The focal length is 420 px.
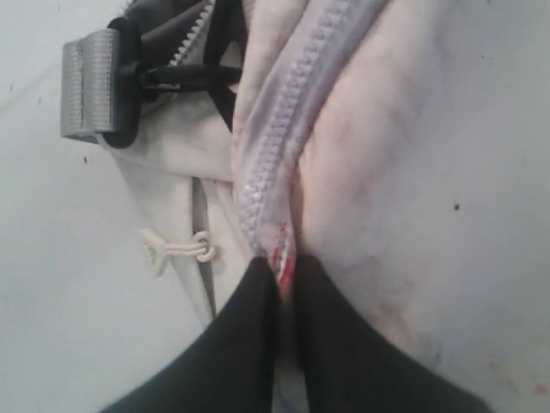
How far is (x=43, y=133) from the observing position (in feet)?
0.73

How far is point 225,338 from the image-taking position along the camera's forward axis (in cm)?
7.9

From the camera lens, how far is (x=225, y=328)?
83 mm

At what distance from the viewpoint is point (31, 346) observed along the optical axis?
22.7 centimetres

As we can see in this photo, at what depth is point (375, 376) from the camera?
65mm

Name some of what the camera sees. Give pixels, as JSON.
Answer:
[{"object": "zip", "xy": [273, 163]}]

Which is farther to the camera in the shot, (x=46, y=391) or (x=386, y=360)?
(x=46, y=391)

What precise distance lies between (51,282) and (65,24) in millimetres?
135

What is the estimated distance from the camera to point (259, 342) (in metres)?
0.08

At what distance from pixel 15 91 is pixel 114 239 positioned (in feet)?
0.30

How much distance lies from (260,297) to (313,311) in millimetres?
13

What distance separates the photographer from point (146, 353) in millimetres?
224

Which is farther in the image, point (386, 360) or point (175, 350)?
point (175, 350)

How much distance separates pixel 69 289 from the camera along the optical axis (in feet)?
0.74

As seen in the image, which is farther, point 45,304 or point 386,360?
point 45,304

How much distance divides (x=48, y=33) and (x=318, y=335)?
218 mm

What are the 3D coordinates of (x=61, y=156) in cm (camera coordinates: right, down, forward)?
(-11.1, -1.7, 22.3)

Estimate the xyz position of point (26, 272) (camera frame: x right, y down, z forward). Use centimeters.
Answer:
(-13.1, 4.4, 22.6)
